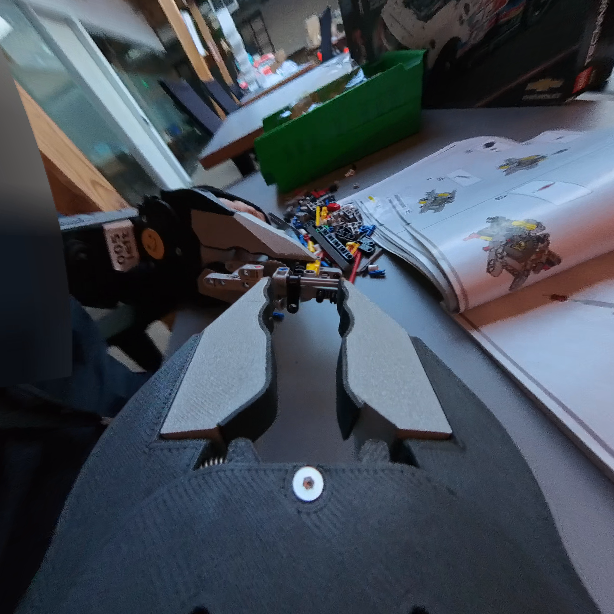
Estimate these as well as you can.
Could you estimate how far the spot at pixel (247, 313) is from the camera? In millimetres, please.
105 mm
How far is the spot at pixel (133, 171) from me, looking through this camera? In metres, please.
4.017 m
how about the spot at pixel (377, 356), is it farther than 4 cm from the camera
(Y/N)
Y
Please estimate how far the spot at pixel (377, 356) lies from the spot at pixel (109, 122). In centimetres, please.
506.3 cm
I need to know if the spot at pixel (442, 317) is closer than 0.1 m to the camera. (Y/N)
N
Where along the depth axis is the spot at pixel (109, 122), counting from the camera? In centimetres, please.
351.6 cm
